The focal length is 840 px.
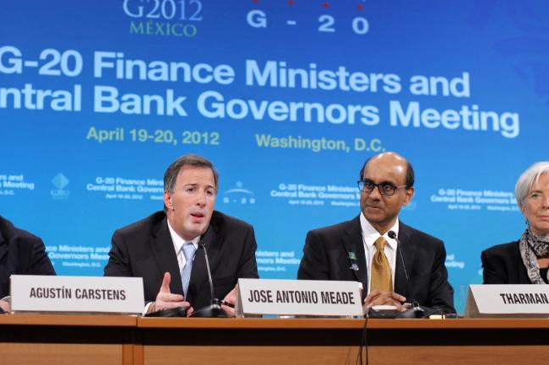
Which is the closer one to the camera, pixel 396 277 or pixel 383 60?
pixel 396 277

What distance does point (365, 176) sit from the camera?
339 centimetres

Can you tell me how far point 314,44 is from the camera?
414 centimetres

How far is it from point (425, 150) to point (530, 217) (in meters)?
0.81

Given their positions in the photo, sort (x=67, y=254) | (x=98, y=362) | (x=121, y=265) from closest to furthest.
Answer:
(x=98, y=362) < (x=121, y=265) < (x=67, y=254)

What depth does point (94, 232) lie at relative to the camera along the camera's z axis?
3.80m

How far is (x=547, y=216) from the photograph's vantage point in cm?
347

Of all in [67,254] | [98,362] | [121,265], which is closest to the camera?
[98,362]

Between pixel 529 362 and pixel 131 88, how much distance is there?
2325mm

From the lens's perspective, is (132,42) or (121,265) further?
(132,42)

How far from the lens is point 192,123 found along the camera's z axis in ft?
13.0

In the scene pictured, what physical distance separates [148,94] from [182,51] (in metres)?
0.27

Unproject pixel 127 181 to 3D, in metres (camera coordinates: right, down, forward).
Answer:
(-0.68, 0.00, 3.85)

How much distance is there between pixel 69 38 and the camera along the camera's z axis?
152 inches

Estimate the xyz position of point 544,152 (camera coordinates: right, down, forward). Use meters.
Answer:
(1.37, -0.15, 4.34)

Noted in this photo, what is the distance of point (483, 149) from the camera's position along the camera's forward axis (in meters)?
4.28

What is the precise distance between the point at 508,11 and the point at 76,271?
8.40ft

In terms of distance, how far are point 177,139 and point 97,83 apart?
1.49ft

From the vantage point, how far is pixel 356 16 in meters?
4.23

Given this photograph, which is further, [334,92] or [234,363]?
[334,92]

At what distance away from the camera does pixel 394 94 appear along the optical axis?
166 inches

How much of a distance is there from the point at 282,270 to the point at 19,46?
160 centimetres

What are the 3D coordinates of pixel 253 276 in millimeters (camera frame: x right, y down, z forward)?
(-80, 360, 3240)
